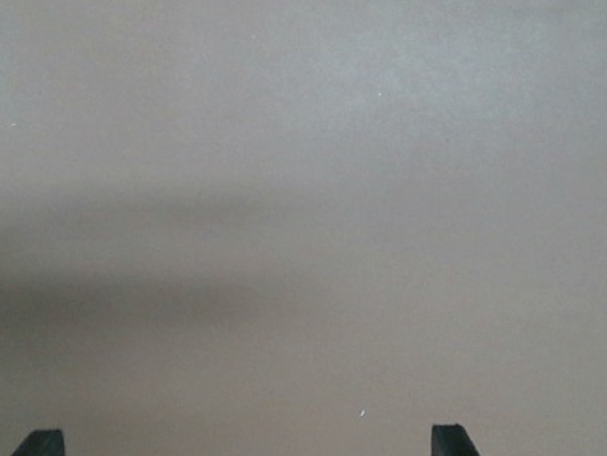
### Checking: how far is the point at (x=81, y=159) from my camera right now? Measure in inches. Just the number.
23.0

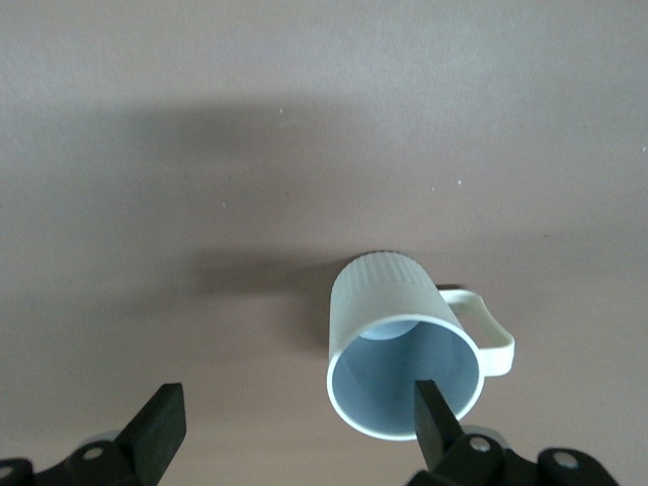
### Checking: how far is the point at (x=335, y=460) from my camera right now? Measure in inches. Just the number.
13.7

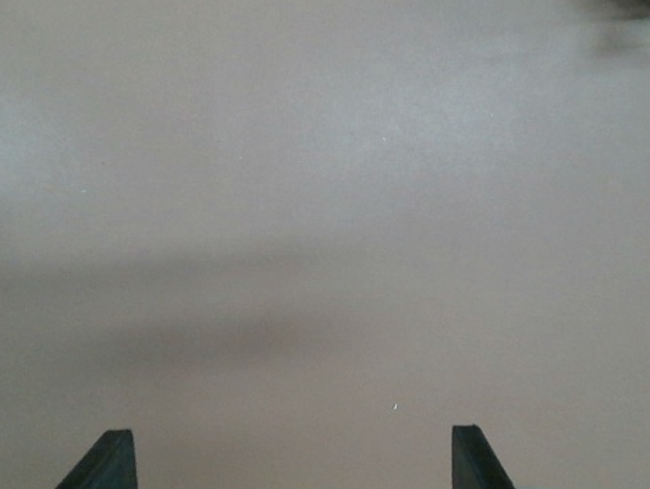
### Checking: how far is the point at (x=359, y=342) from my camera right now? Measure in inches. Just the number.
24.8

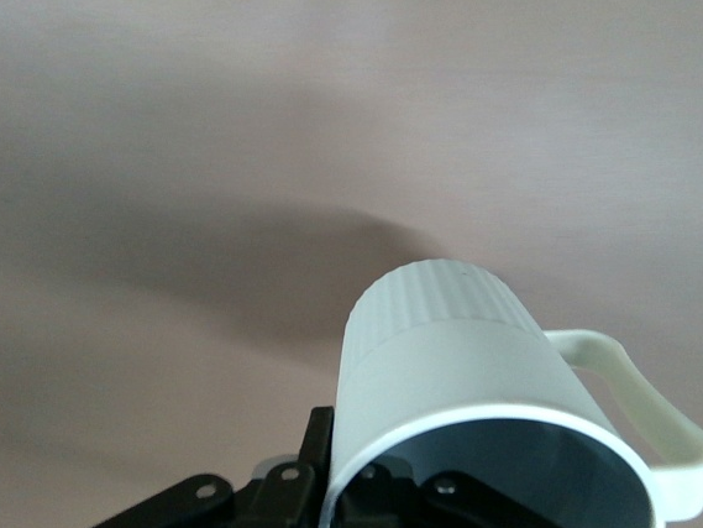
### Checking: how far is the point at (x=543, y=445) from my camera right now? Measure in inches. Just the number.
6.6

